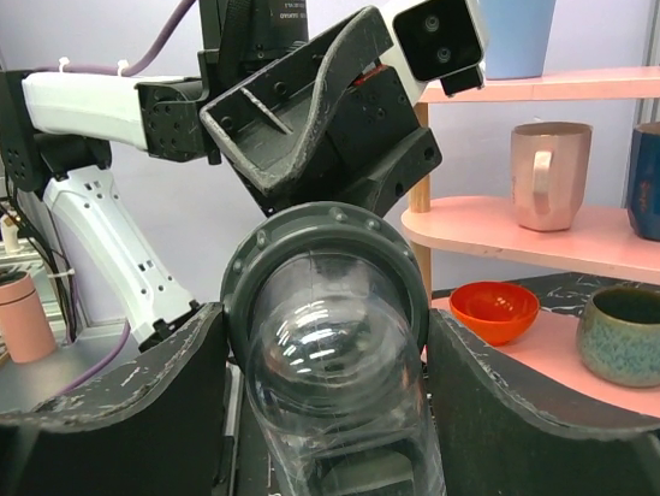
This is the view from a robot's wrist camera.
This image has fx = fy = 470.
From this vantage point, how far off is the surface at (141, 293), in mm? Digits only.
492
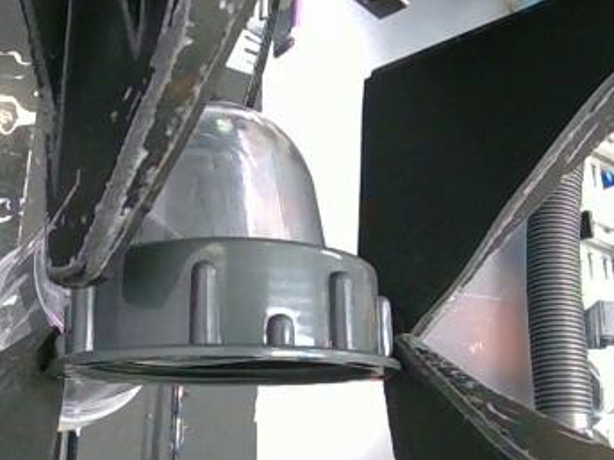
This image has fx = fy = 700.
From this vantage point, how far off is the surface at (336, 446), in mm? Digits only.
472
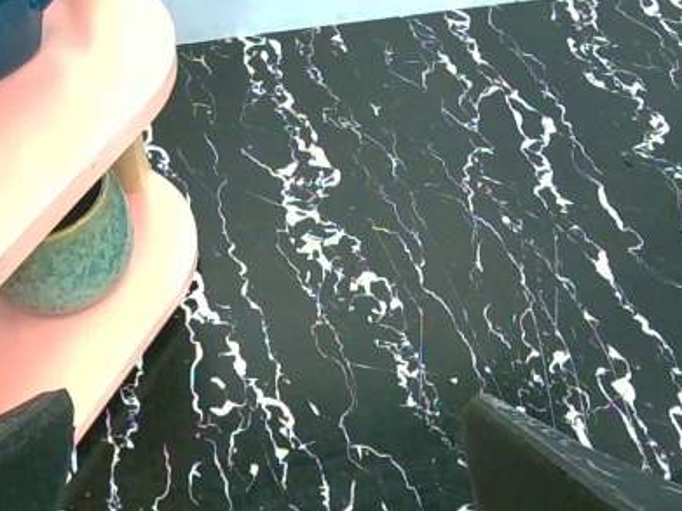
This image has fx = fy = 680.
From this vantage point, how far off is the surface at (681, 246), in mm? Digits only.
581
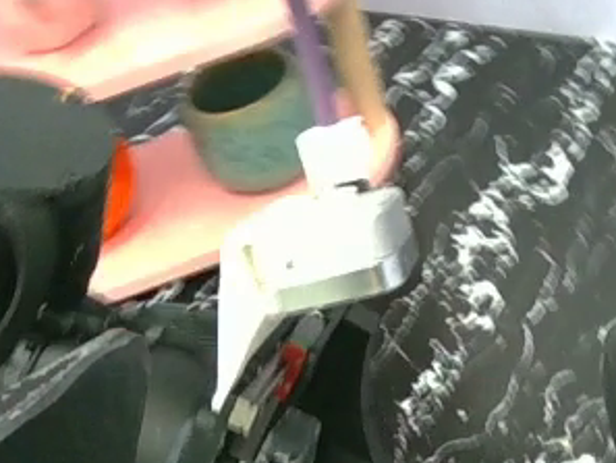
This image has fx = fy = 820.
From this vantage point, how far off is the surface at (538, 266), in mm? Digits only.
567
